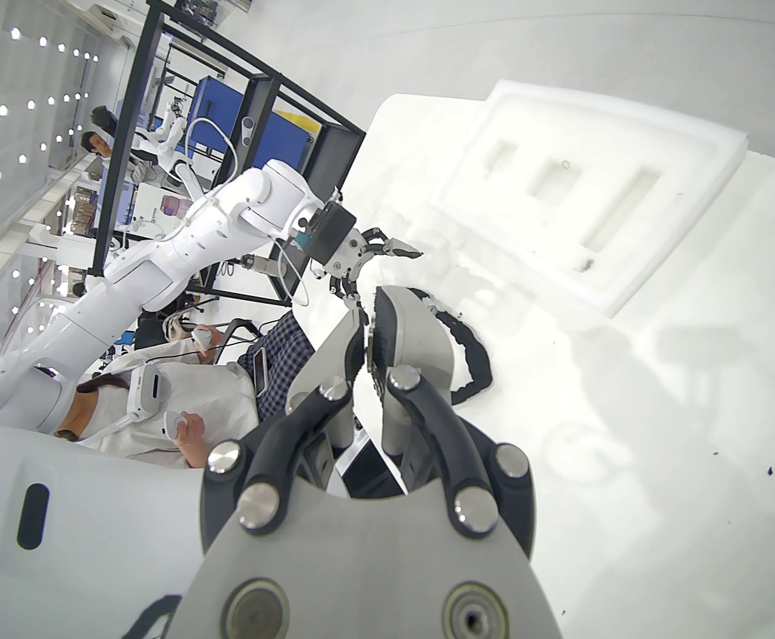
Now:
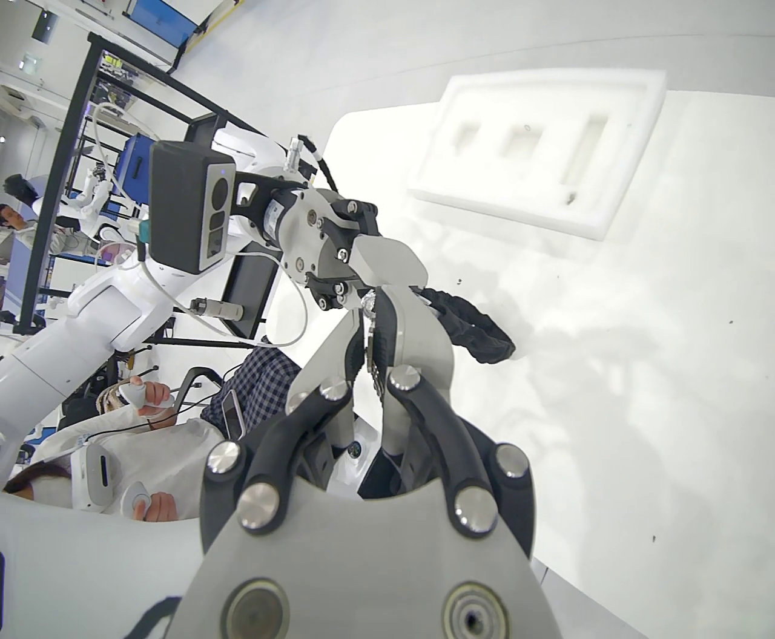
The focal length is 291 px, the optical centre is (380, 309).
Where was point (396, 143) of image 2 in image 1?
[434, 142]
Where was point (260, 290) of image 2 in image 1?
[302, 254]
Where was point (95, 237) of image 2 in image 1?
[171, 172]
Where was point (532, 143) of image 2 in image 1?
[570, 182]
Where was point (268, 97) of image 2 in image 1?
[341, 36]
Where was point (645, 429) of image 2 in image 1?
[588, 518]
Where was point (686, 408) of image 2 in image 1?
[634, 517]
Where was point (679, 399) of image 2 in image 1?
[631, 505]
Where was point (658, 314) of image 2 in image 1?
[642, 416]
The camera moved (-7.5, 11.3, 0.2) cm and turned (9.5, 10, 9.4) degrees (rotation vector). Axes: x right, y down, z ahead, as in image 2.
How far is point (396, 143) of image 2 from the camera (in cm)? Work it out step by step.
Same point in image 1: (434, 142)
Lens distortion: small
With the camera's turn undone = (434, 142) rotated by (-9.5, -10, -9.4) degrees = (359, 200)
Shift in y = 200 - 143 = 57 px
Pixels from centre = 200 - 309 = -109 px
Depth = (focal length · move down - pixels from centre · move ahead) / shift = (291 · 11.3 - (-109) · 0.2) / 57 = (3288.3 - (-21.8)) / 57 = 3310.1 / 57 = 58.1 cm
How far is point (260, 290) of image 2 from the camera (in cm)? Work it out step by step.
Same point in image 1: (302, 254)
Lens distortion: small
With the camera's turn undone = (302, 254) rotated by (-9.5, -10, -9.4) degrees = (241, 319)
Shift in y = 319 - 290 = 29 px
Pixels from centre = 319 - 309 = 10 px
Depth = (focal length · move down - pixels from centre · move ahead) / shift = (291 · 11.3 - 10 · 0.2) / 29 = (3288.3 - 2) / 29 = 3286.3 / 29 = 113.3 cm
